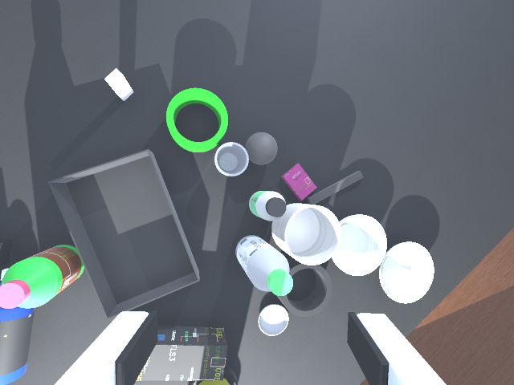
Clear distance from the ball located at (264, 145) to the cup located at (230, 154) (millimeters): 5
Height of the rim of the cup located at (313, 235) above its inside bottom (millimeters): 77
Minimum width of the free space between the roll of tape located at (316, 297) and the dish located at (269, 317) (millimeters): 6
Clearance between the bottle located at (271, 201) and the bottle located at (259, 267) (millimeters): 36
